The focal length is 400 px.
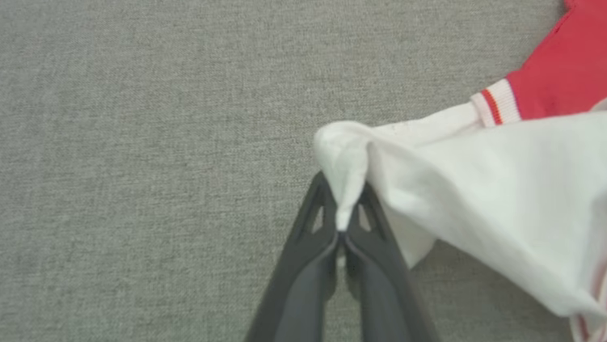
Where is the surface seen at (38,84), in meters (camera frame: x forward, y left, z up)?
(0.171, 0.113, 0.037)

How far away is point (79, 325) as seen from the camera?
0.123 m

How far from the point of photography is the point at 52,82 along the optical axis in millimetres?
171

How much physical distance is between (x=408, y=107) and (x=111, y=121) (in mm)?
117

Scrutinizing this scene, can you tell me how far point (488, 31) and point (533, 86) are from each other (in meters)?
0.039

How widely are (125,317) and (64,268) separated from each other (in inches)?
1.10

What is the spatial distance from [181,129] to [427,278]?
4.08 inches

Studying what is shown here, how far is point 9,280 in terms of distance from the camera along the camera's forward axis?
131mm

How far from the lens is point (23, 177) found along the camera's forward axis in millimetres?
148

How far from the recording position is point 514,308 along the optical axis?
116mm

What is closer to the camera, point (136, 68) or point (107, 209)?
point (107, 209)

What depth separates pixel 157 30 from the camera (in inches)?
7.17

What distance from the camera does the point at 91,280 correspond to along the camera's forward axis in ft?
0.423

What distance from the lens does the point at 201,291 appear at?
0.410 feet

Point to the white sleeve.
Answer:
(496, 200)

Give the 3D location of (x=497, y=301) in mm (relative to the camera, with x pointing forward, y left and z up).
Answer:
(118, -59, -40)

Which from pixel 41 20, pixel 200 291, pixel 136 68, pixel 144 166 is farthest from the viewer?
pixel 41 20

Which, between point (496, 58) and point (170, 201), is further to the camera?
point (496, 58)
